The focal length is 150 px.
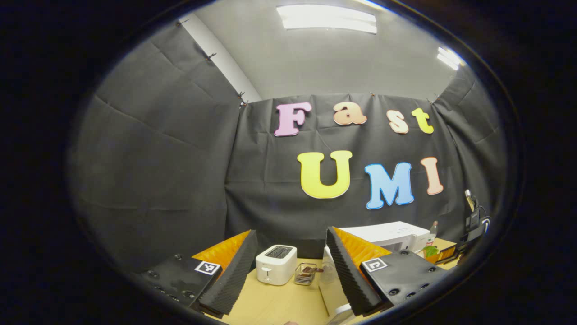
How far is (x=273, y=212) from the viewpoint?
82.1cm

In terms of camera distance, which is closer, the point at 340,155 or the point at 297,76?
the point at 340,155

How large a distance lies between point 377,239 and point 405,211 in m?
0.479

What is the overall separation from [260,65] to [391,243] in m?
2.879

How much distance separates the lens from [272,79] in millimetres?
2219

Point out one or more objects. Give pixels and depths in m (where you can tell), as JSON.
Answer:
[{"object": "microwave", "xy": [392, 231], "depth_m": 0.446}, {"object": "white door handle", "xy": [342, 317]}, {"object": "small wire basket", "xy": [305, 273]}, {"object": "white toaster", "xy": [276, 264], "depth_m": 0.419}]

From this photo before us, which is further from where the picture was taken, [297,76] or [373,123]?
[297,76]

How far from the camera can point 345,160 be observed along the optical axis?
0.856m

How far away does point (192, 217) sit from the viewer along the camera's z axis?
59.5 centimetres

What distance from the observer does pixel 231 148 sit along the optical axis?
1.024 m

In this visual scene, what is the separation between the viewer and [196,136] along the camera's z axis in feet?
2.332

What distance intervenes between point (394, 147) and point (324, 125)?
55.2cm

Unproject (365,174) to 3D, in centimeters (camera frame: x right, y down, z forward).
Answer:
(47.5, 7.2, 80.7)

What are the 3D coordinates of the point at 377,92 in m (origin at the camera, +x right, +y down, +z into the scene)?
(1.654, -1.543, 2.008)

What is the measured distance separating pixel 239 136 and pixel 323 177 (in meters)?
0.737

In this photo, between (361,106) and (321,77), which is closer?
(361,106)

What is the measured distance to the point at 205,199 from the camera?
0.719 m

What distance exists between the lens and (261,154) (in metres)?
0.999
